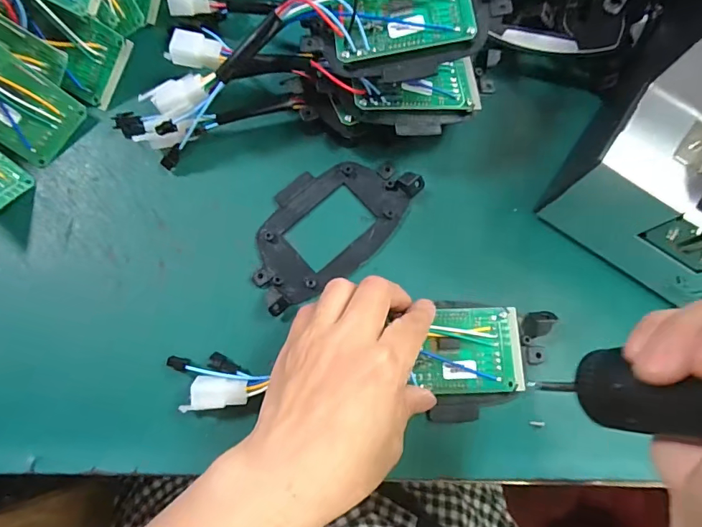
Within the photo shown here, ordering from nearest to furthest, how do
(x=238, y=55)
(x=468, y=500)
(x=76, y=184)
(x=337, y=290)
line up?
(x=337, y=290) < (x=238, y=55) < (x=76, y=184) < (x=468, y=500)

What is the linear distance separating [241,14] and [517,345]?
29.4 cm

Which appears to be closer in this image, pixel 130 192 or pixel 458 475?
pixel 458 475

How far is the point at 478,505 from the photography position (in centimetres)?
43.1

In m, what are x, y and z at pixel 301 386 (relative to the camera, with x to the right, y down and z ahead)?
(-0.023, 0.057, 0.206)

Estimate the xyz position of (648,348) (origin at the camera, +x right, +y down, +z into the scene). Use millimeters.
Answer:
(100, 29, 150)

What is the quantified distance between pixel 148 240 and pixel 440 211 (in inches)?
7.51

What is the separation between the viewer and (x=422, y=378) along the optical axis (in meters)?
0.260

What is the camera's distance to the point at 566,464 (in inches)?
10.12

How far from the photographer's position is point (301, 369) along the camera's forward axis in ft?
0.692

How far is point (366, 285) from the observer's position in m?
0.234

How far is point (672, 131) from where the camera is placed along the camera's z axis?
220 mm

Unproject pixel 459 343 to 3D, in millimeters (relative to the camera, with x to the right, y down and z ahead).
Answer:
(65, 48, 265)

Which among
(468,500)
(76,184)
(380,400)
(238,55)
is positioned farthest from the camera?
(468,500)

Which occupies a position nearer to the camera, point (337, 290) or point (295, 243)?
point (337, 290)

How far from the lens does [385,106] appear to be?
267 millimetres

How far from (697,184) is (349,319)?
180mm

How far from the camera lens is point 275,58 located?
269mm

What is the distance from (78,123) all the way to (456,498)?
1.418 ft

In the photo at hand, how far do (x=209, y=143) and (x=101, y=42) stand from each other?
0.093 meters

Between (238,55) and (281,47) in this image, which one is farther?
(281,47)

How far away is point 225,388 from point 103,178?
6.35 inches

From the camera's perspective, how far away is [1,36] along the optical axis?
0.886ft
